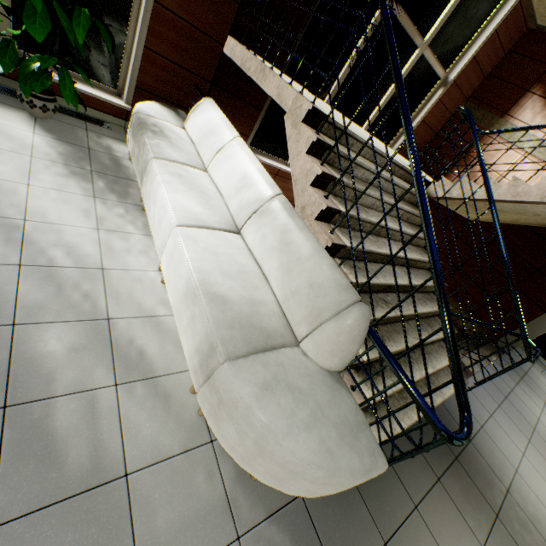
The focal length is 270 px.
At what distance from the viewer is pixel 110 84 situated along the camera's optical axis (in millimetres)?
3871

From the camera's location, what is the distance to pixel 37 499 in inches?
48.8

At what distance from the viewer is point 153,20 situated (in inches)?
135

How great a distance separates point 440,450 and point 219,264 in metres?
2.95

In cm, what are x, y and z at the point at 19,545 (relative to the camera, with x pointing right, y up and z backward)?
(-105, -113, -113)

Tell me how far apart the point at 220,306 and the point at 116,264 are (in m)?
1.19

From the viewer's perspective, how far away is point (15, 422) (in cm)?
137

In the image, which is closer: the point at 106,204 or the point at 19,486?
the point at 19,486

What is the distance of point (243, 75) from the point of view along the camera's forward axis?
433 cm

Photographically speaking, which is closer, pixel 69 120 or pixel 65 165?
pixel 65 165

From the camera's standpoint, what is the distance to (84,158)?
3143 mm

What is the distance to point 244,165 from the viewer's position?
2713mm

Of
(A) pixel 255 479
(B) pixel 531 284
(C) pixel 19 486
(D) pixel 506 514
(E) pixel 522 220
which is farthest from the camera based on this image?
(B) pixel 531 284

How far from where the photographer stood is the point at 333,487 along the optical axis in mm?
1498

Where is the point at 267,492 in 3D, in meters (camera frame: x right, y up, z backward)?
(-0.04, -1.40, -1.73)

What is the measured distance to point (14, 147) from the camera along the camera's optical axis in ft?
8.82

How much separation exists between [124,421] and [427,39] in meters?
7.62

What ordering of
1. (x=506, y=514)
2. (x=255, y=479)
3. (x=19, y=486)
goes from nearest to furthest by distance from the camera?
1. (x=19, y=486)
2. (x=255, y=479)
3. (x=506, y=514)

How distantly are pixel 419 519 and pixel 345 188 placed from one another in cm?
292

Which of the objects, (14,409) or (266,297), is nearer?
(14,409)

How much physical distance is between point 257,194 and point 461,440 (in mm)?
2248

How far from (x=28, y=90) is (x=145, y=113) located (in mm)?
1126

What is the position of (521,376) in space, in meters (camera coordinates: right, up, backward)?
(5.03, -2.10, -5.52)
